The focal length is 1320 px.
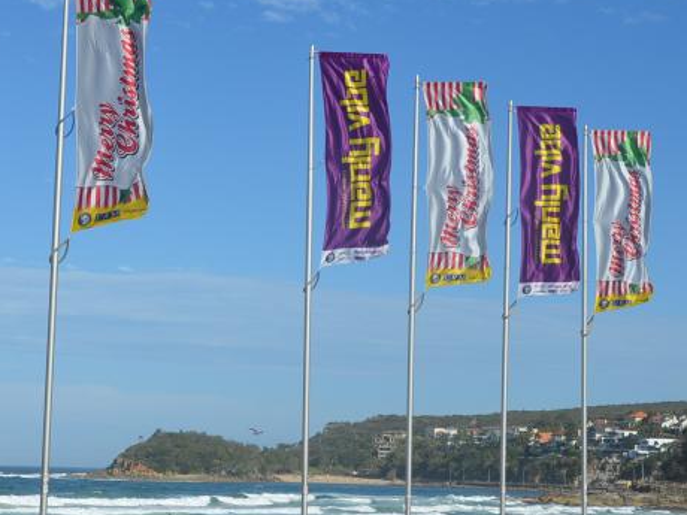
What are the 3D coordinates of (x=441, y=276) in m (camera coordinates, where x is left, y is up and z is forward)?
(-1.53, -0.30, 20.60)

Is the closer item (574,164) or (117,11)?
(117,11)

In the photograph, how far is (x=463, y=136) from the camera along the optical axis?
20912mm

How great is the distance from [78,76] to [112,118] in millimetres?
689

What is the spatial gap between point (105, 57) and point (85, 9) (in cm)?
66

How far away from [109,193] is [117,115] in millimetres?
1015

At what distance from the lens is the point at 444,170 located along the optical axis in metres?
20.8

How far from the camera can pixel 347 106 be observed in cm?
1964

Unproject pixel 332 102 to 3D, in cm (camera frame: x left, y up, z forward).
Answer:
(16, 231, 1964)

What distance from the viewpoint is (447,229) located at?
20.6 m

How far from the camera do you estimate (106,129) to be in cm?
1685

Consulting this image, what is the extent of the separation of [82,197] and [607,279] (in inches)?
393

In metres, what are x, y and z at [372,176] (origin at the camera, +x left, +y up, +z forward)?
(-0.43, 1.19, 19.48)

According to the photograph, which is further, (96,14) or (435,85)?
(435,85)

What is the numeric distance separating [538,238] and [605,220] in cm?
173

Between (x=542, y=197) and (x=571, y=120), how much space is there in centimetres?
146

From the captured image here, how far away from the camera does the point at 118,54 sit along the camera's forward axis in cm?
1705

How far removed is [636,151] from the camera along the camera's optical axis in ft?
76.0

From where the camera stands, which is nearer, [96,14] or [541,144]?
[96,14]

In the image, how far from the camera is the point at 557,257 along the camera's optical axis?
862 inches

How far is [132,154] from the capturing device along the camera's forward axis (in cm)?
1687
